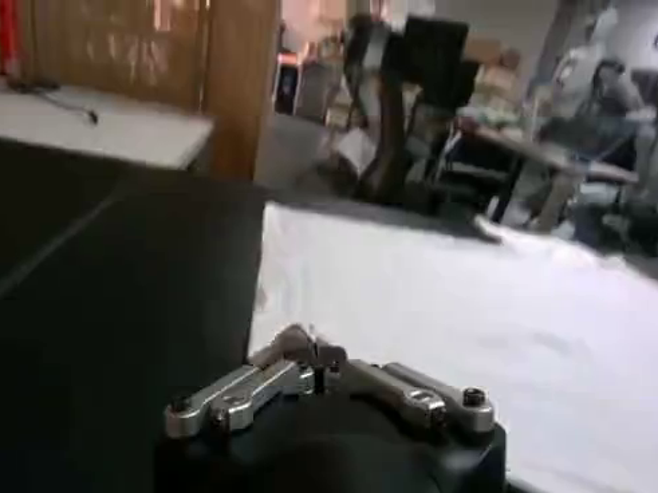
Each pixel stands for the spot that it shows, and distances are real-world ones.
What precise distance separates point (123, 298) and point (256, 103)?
0.865 meters

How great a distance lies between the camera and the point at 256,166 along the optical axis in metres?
1.192

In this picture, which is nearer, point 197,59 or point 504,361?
point 504,361

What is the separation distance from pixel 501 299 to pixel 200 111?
1.014 meters

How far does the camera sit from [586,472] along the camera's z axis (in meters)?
0.319

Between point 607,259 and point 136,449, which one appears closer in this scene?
point 136,449

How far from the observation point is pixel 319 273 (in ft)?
1.625

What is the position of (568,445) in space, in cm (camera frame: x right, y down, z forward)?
(17.5, 14.6, 33.8)

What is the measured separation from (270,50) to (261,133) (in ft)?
0.676

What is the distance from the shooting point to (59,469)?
9.01 inches

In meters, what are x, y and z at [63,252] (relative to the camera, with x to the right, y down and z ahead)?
(-0.269, 0.006, 0.426)

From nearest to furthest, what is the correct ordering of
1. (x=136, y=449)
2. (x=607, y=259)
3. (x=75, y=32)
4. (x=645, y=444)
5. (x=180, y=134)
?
(x=136, y=449)
(x=645, y=444)
(x=607, y=259)
(x=180, y=134)
(x=75, y=32)

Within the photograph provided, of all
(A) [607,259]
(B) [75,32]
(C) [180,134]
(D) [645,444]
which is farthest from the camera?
(B) [75,32]

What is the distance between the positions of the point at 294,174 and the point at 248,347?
139.91 inches

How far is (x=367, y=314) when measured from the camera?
1.449ft

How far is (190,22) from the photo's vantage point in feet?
4.136

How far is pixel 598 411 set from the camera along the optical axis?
381mm

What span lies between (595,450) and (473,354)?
113 mm

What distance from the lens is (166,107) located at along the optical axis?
1.227m

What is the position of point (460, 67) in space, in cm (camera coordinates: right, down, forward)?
(70.8, -97.3, 246.1)

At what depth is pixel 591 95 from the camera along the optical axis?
9.096 ft

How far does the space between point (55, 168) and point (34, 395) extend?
464 mm

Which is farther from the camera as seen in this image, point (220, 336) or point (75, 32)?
point (75, 32)
